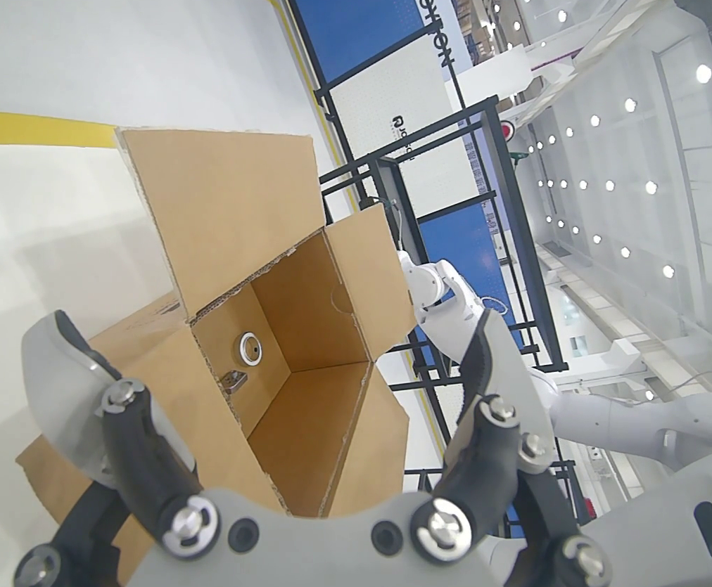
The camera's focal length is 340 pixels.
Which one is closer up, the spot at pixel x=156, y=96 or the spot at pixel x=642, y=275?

The spot at pixel x=156, y=96

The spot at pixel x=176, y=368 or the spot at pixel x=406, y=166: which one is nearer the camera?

The spot at pixel x=176, y=368

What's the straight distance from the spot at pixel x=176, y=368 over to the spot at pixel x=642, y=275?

6.38m

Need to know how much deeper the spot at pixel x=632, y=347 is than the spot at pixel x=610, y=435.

4.06m

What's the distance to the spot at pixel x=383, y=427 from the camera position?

0.48m

